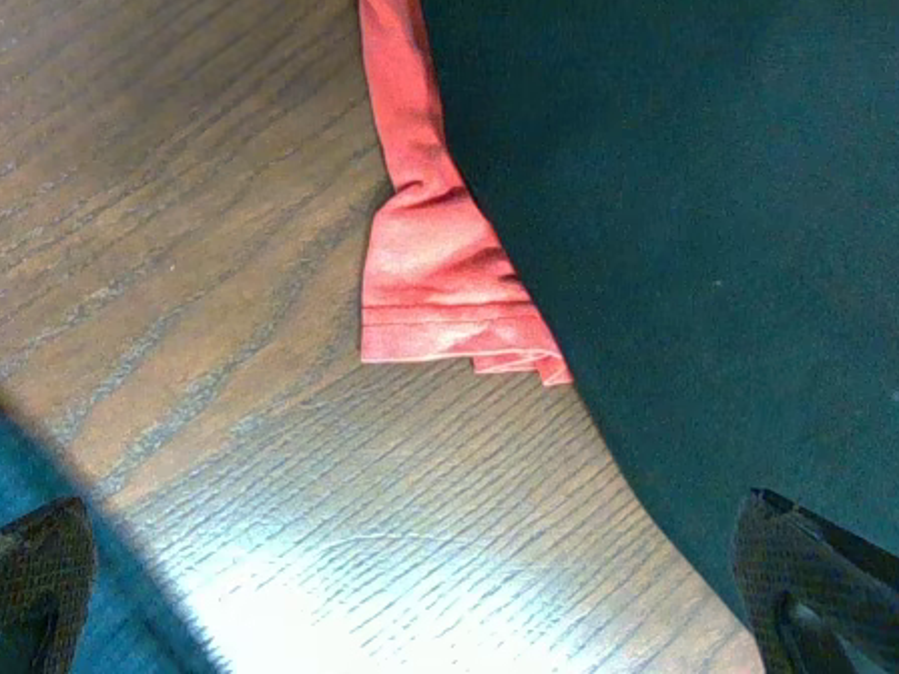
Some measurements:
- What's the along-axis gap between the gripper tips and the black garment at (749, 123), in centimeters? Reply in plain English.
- Along the tool axis, the black garment at (749, 123) sits beyond the tool tip by 17.6 centimeters.
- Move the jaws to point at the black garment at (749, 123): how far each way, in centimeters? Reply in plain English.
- Getting the TCP in line with the black garment at (749, 123) takes 12.5 centimeters right and 3.5 centimeters up.
